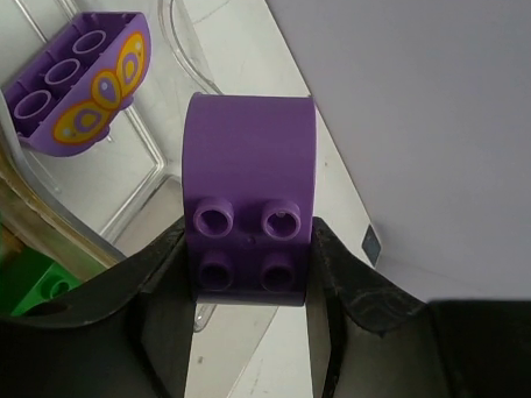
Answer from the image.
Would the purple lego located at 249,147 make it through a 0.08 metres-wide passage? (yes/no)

Yes

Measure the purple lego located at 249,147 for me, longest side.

~0.057 metres

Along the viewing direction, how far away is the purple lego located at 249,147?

~0.112 metres

